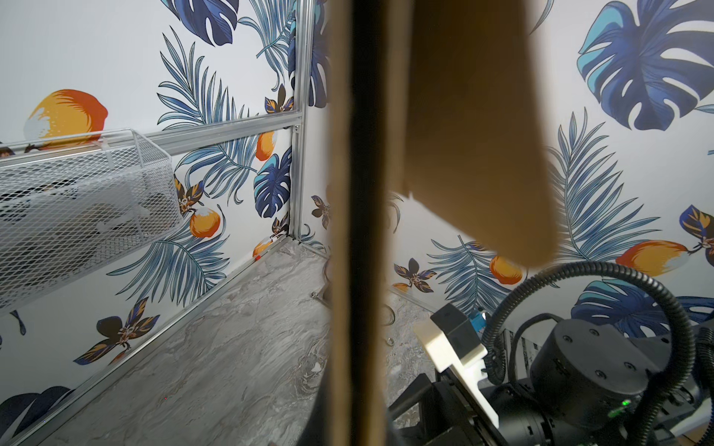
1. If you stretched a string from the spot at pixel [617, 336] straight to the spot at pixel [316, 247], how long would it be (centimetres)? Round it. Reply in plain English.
Straight line: 82 cm.
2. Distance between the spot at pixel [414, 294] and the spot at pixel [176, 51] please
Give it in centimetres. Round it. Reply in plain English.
81 cm
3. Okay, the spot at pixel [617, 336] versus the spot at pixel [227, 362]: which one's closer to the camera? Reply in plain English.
Going with the spot at pixel [617, 336].
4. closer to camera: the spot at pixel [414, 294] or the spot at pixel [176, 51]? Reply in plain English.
That would be the spot at pixel [176, 51].
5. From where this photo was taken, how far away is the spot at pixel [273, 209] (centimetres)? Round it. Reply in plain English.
The spot at pixel [273, 209] sits about 83 cm away.
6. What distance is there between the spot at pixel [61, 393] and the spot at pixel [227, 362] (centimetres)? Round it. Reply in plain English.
Estimated: 26 cm.
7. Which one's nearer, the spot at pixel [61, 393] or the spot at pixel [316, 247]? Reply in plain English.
Pretty sure it's the spot at pixel [61, 393].
